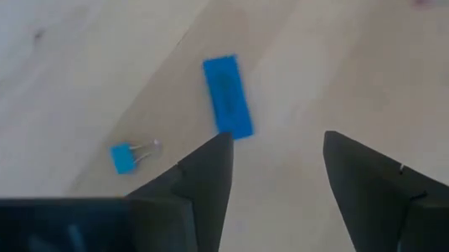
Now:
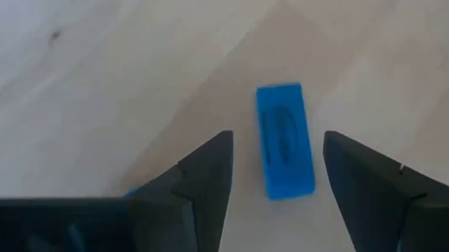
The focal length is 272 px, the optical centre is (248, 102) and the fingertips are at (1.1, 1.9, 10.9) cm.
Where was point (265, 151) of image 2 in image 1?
[214, 107]
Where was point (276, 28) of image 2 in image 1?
[216, 14]
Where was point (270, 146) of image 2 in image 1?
[217, 103]
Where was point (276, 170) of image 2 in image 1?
[223, 121]
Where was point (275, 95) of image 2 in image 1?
[217, 65]
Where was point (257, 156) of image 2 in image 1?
[208, 111]
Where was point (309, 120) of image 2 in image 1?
[244, 82]
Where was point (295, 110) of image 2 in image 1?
[232, 76]
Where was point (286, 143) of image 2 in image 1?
[229, 99]
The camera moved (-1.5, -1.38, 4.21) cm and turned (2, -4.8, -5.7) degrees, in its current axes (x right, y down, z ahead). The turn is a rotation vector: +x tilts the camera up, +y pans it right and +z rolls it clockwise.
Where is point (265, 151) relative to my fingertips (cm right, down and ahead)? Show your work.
In image 1: (214, 107)
Lens distortion: small
Without the rotation = (214, 107) rotated by (-2, 4.8, 5.7) degrees = (236, 114)
Shift in y = 114 - 151 = -37 px
Pixels from centre = 114 - 102 = 12 px
Depth = (focal length * move down - pixels from centre * move ahead) / shift = (272 * (-1.38) - 12 * 4.21) / (-37) = (-375.36 - 50.52) / (-37) = -425.88 / (-37) = 11.5 cm
Right of the camera = (x - centre x) * depth / focal length = (265 - 248) * 11.5 / 272 = 0.7 cm
Down from the camera = (y - centre y) * depth / focal length = (151 - 102) * 11.5 / 272 = 2.1 cm
From the fingertips = (right, down, depth) - fingertips = (0.7, 2.1, 11.5) - (1.1, 1.9, 10.9) = (-0.4, 0.2, 0.6) cm
If I closed now, would that point be between the fingertips? yes
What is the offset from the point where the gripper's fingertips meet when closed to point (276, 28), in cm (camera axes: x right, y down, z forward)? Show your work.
In image 1: (216, 14)
Lens distortion: small
Without the rotation = (216, 14) rotated by (-2, 4.8, 5.7) degrees = (247, 23)
Shift in x = 247 - 276 = -29 px
Pixels from centre = 247 - 248 = -1 px
Depth = (focal length * move right - pixels from centre * move ahead) / shift = (272 * (-1.5) - (-1) * 4.21) / (-29) = (-408 - (-4.21)) / (-29) = -403.79 / (-29) = 13.9 cm
Right of the camera = (x - centre x) * depth / focal length = (276 - 248) * 13.9 / 272 = 1.4 cm
Down from the camera = (y - centre y) * depth / focal length = (28 - 102) * 13.9 / 272 = -3.8 cm
From the fingertips = (right, down, depth) - fingertips = (1.4, -3.8, 13.9) - (1.1, 1.9, 10.9) = (0.3, -5.7, 3.0) cm
If I closed now, would that point be between the fingertips? no
